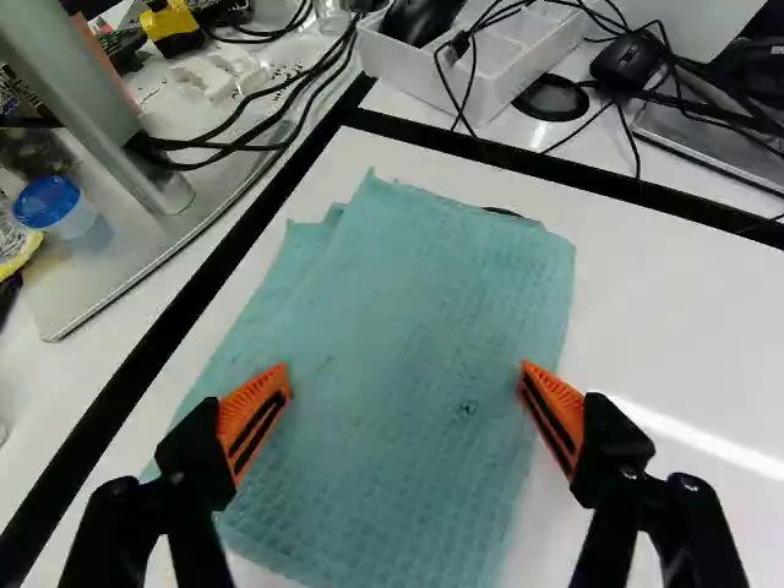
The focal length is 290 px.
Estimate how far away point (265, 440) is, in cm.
16.6
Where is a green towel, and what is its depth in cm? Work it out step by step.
Position in the image: (404, 306)
Opposite edges: (221, 345), (532, 434)
Size in the image = sqrt((532 - 221)^2 + (434 - 345)^2) = 323 px
Physical size: about 20.1 cm
Distance from the camera = focal length * physical size / size in the image = 290 * 20.1 / 323 = 18.0 cm
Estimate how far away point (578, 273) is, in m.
0.229
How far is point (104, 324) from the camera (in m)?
0.260
